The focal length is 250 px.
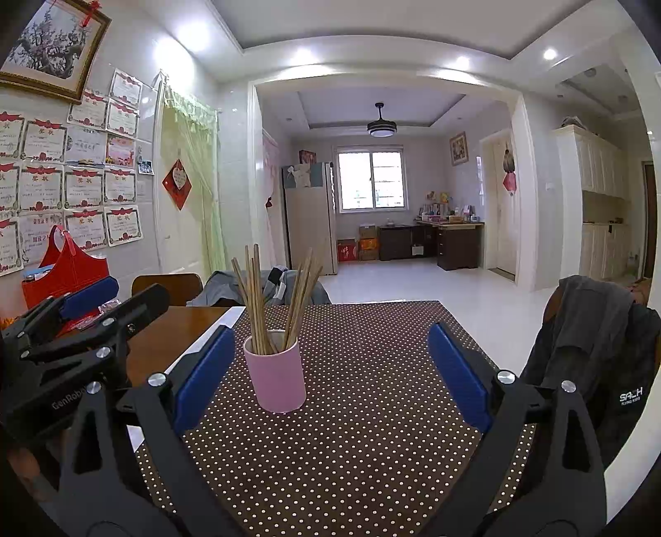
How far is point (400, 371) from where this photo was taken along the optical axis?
1.331ft

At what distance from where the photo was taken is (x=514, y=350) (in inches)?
54.11

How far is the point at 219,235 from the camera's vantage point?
220.2 centimetres

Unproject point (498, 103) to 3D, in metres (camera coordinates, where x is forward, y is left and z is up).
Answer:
(2.542, -2.334, 2.133)

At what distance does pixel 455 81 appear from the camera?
2058 mm

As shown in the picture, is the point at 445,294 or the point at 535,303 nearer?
the point at 535,303

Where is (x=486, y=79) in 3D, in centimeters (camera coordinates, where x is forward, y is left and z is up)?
(198.2, -176.0, 200.2)

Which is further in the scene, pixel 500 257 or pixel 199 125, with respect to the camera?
pixel 500 257

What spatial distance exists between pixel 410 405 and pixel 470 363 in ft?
1.012

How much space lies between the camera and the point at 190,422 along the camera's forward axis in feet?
0.203

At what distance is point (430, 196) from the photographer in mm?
4867

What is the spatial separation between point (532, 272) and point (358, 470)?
3.142 m

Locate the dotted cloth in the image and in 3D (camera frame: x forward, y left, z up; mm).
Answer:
(372, 434), at (270, -52, -233)

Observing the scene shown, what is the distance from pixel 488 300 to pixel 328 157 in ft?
12.731

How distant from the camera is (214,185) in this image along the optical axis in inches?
85.30

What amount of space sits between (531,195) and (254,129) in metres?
3.123

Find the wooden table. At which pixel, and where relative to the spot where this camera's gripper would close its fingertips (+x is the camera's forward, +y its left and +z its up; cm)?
(165,343), offset (37.8, 41.4, -18.2)

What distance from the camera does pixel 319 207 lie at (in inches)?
147.70

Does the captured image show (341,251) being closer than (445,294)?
No
